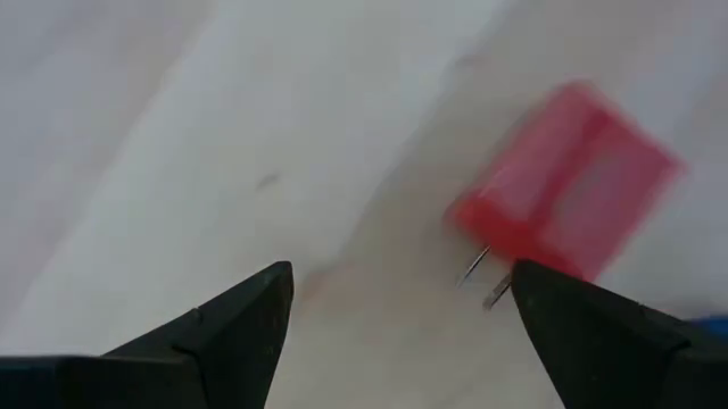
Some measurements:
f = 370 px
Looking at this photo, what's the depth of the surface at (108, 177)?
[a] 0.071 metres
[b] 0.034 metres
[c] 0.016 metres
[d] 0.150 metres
d
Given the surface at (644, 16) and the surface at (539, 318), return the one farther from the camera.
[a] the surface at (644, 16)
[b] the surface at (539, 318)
a
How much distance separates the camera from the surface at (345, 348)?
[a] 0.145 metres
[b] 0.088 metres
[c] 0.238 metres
a
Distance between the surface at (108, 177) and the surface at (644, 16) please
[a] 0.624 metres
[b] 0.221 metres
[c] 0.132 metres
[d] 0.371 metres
b
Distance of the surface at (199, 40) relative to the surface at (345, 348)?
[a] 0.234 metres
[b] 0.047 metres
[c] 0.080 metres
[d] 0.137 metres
d
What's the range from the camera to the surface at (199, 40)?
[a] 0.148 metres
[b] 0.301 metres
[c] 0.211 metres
a
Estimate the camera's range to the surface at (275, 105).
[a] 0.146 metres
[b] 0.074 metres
a
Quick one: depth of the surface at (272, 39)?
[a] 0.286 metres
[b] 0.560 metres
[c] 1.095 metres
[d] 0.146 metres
d
